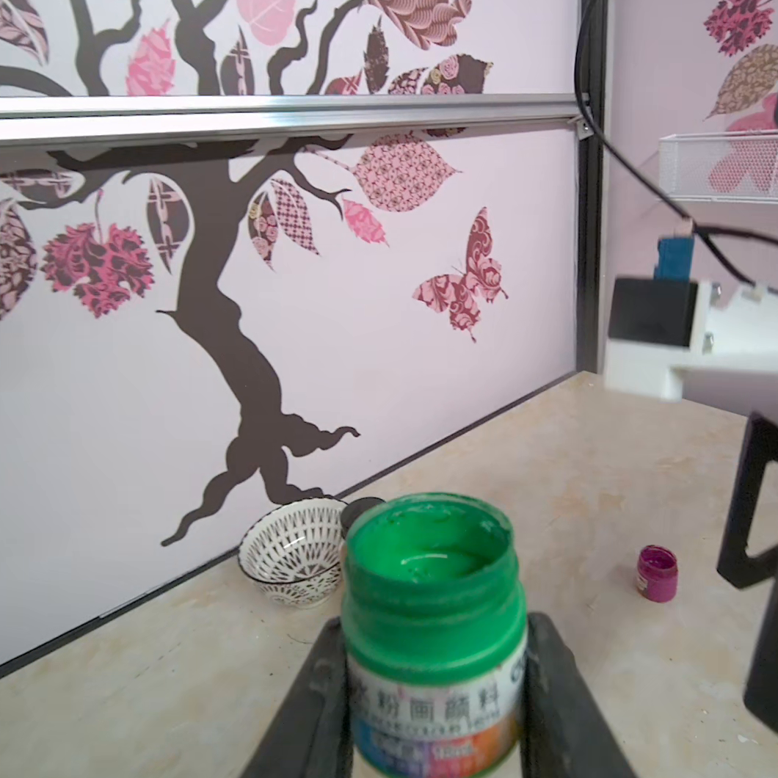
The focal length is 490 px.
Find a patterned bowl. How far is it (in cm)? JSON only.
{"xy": [288, 553], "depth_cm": 50.0}
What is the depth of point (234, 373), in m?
0.554
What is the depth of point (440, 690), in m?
0.074
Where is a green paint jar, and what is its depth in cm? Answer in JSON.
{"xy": [435, 598], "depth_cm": 7.2}
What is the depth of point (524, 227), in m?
0.796
